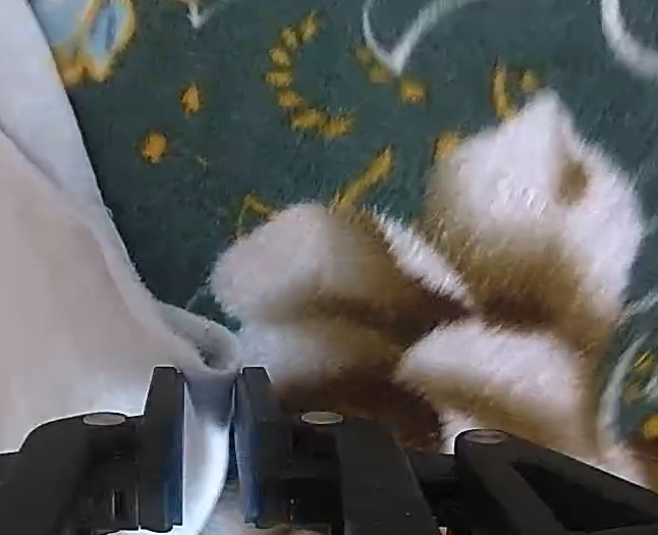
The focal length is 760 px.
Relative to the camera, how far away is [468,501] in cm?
8.6

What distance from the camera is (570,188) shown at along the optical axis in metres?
0.15

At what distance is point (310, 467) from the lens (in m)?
0.10

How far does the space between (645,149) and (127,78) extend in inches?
6.07

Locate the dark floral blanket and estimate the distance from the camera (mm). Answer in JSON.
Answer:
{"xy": [653, 29], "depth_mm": 135}

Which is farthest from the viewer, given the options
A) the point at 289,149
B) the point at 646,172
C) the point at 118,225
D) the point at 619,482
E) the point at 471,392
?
the point at 118,225

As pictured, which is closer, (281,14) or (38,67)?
(281,14)

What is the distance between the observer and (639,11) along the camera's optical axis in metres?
0.14

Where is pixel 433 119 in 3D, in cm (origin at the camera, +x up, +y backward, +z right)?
(3.2, -16.5, 2.3)

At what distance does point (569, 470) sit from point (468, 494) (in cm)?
1.3

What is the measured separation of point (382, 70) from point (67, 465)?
0.393 feet

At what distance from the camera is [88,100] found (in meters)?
0.23

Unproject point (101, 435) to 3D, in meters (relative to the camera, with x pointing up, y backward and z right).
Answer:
(-0.022, -0.095, -0.029)

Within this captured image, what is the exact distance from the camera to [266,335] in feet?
0.63

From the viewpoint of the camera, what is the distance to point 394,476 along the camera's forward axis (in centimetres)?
8.5

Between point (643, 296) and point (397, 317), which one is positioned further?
point (397, 317)

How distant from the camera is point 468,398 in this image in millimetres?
161
